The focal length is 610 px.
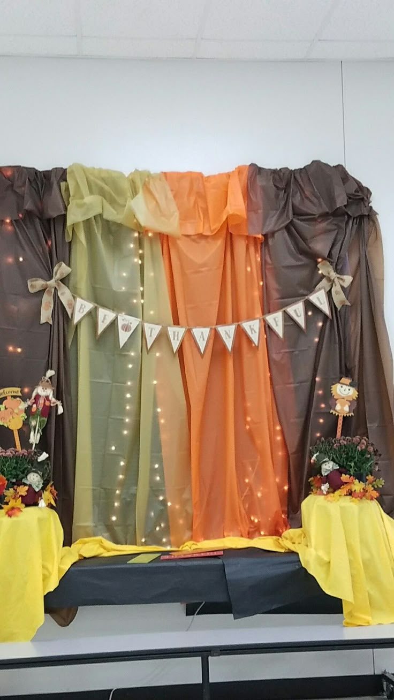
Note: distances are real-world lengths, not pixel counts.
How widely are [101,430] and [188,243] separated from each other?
1004mm

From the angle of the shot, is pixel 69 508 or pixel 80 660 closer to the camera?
pixel 80 660

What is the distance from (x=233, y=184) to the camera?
3.00 metres

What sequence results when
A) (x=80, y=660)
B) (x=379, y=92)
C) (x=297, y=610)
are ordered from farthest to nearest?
(x=379, y=92) > (x=297, y=610) > (x=80, y=660)

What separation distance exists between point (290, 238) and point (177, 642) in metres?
1.92

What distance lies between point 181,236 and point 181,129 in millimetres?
607

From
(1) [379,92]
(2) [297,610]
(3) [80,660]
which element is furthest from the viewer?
(1) [379,92]

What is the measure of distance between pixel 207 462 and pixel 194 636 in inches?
29.7

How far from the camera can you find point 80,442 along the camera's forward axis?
9.31 ft

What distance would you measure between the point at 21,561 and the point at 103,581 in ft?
1.11

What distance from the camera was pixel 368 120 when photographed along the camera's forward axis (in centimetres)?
326

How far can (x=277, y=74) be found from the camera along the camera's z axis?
3.26 m

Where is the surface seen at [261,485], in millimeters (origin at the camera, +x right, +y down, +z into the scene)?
(308, 646, 2912)

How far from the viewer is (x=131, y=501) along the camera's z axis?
2.87 m

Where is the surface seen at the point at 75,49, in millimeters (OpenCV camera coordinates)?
(-615, -1525, 3092)

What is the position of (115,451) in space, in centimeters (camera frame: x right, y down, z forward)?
(-38, 48, 288)

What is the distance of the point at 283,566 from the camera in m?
2.51

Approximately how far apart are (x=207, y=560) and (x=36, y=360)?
46.8 inches

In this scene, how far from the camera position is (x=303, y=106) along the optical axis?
3248 millimetres

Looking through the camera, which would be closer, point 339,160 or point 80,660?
point 80,660

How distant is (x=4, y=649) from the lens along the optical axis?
7.61 ft

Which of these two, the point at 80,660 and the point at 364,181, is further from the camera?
the point at 364,181

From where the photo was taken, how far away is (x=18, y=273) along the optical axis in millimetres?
2906
